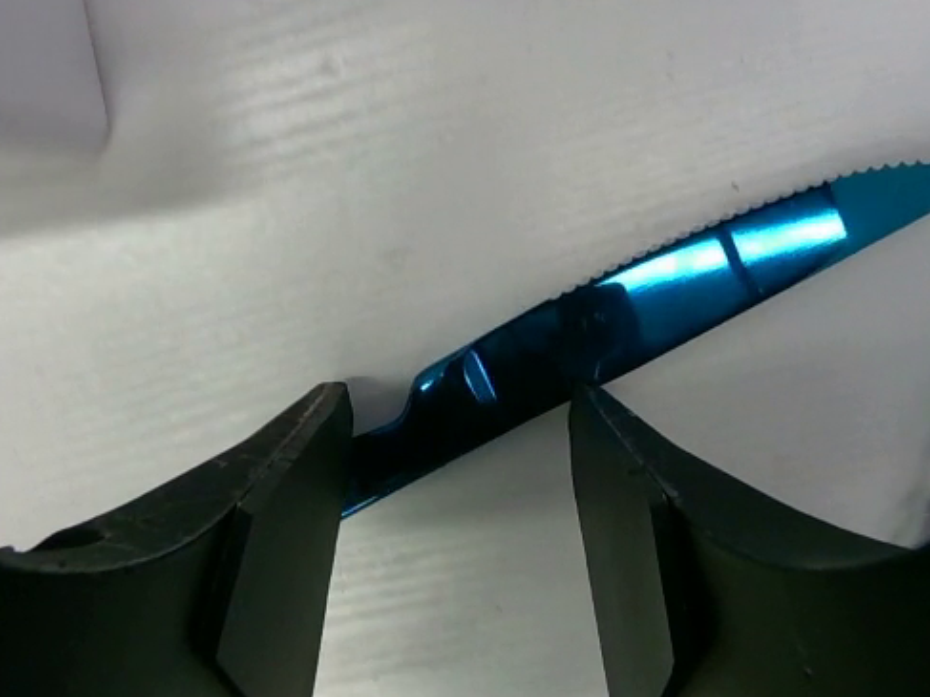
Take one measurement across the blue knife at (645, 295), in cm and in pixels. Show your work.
Actual size: about 1.9 cm
Edge pixels: (629, 263), (672, 348)
Size in the image = sqrt((672 - 629)^2 + (348 - 263)^2) = 95 px
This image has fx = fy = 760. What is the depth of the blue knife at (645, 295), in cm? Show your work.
Distance from the camera = focal length * actual size / size in the image = 760 * 1.9 / 95 = 15.2 cm
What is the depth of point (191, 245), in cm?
14.9
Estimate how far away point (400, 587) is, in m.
0.157
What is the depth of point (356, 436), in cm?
15.3
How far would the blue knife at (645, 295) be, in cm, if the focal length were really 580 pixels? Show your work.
Distance from the camera = focal length * actual size / size in the image = 580 * 1.9 / 95 = 11.6 cm
